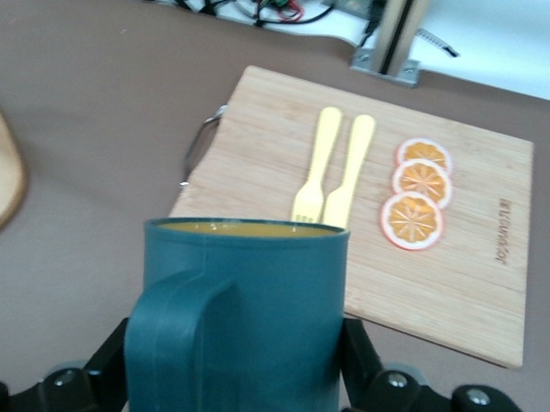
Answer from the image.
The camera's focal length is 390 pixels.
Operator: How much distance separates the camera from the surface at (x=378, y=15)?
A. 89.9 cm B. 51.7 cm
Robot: B
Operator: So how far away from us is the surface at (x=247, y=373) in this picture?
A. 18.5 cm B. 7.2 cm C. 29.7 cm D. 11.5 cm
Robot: D
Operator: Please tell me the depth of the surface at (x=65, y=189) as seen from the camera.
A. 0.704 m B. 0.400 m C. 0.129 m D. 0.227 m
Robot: B
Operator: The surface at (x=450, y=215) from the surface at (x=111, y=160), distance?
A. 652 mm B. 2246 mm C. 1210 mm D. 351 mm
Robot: D
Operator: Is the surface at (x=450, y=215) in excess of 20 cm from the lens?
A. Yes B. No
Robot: A
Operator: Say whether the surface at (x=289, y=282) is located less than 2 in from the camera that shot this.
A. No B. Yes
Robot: A
